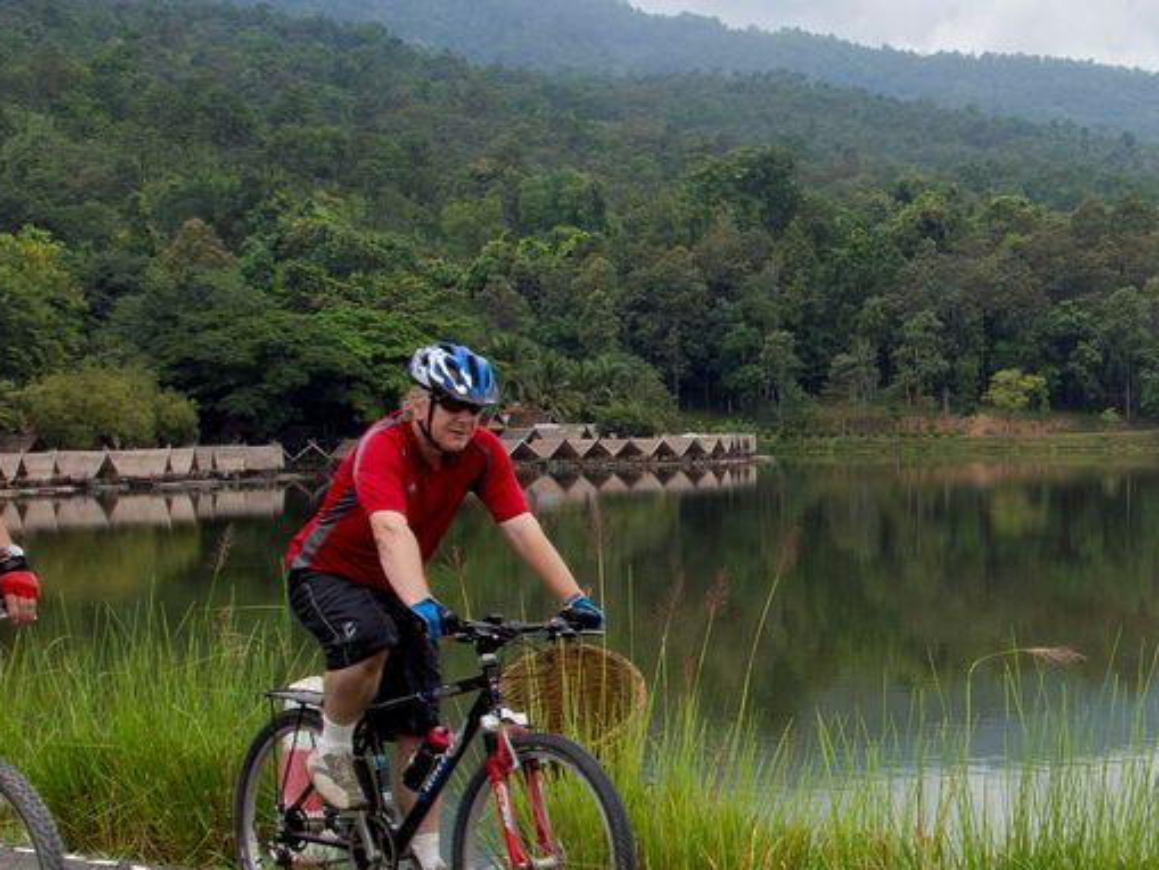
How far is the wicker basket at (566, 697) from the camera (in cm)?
520.3
